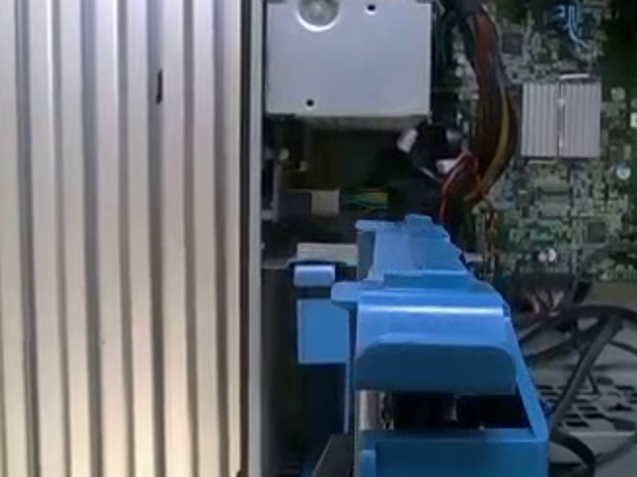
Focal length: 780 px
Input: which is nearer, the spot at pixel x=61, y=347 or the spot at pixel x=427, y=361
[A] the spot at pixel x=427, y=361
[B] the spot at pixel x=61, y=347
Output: A
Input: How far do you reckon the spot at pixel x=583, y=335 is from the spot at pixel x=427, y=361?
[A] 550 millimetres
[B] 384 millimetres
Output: B
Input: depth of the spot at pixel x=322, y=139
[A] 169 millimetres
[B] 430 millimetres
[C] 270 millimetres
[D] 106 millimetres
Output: B
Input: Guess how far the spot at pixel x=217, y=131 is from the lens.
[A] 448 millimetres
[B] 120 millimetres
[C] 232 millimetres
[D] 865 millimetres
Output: A
